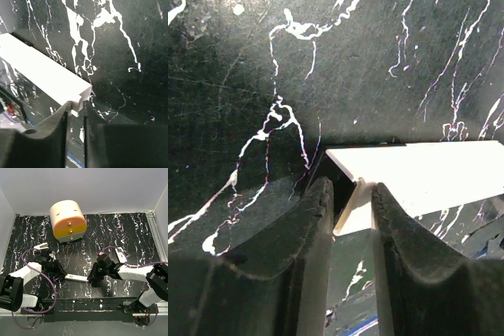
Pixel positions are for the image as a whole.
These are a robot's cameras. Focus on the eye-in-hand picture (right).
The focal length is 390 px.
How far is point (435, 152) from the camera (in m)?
0.195
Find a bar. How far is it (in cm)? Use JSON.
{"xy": [432, 173], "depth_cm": 17.9}
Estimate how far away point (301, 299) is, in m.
0.067
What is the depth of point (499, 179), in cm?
22.7
